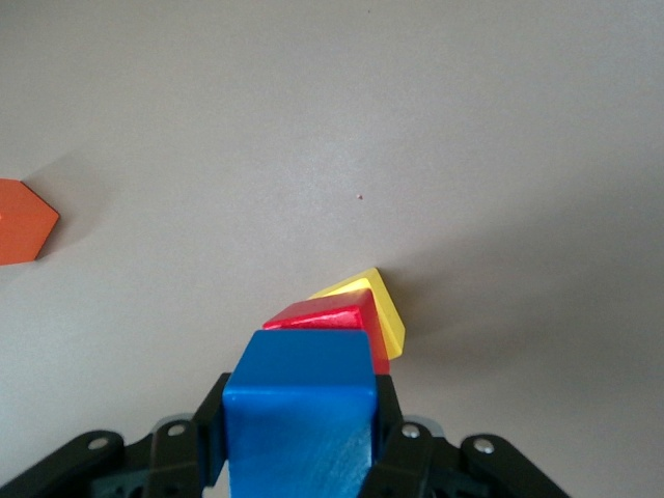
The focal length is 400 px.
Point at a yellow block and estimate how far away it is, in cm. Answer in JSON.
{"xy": [369, 279], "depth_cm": 24.7}
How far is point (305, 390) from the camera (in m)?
0.125
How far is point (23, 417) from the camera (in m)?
0.358
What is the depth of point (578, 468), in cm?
26.0
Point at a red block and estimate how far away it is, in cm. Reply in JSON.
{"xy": [349, 310], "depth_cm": 17.8}
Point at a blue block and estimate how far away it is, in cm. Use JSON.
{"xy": [301, 388], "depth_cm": 12.6}
